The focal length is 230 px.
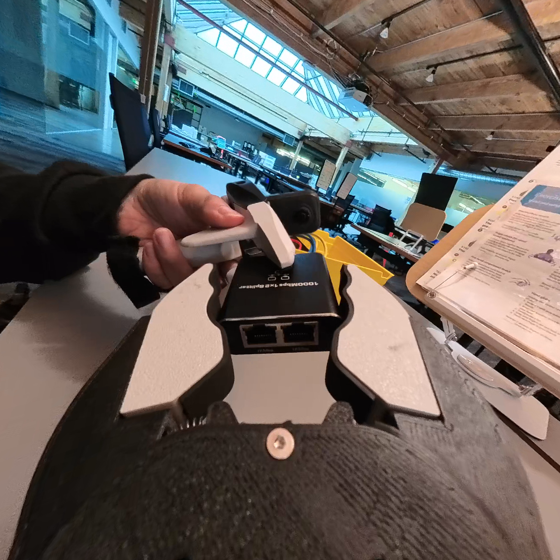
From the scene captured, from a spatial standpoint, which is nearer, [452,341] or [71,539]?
[71,539]

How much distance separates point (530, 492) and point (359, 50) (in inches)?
257.86

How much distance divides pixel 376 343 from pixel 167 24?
7.448 meters

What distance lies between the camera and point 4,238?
0.215 metres

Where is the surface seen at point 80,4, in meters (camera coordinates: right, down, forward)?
(-3.484, -4.819, 4.106)

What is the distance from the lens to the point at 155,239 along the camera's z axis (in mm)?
173

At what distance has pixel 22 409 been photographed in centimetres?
15.4

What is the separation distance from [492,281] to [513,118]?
662.6cm

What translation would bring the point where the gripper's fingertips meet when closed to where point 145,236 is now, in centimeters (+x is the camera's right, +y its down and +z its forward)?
(-11.6, -2.9, 5.7)

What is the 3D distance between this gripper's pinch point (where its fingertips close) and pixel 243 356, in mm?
161

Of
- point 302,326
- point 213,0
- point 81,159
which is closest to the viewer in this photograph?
point 302,326

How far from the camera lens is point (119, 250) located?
180 millimetres

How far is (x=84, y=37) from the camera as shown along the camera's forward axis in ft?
14.190

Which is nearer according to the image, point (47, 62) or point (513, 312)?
point (513, 312)

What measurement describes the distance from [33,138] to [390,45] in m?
5.934

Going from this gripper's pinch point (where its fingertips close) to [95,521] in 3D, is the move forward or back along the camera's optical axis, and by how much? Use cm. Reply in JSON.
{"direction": "back", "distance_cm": 10.5}

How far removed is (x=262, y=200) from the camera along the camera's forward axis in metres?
0.154

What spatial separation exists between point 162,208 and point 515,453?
49.2 cm

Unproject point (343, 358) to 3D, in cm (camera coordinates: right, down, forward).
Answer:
(2.0, 2.4, 7.3)

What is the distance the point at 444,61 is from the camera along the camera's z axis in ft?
12.927

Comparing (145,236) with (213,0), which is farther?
(213,0)

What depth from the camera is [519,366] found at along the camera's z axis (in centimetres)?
32.1

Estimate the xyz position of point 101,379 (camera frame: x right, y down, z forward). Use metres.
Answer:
(-0.051, 0.028, 0.067)

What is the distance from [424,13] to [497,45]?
109.3 centimetres

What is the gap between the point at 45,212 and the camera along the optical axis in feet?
0.697

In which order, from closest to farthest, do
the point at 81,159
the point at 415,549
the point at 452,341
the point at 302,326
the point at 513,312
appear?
the point at 415,549 < the point at 302,326 < the point at 513,312 < the point at 452,341 < the point at 81,159

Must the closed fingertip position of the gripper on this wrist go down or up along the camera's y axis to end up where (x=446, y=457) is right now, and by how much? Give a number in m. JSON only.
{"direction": "down", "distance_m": 0.047}
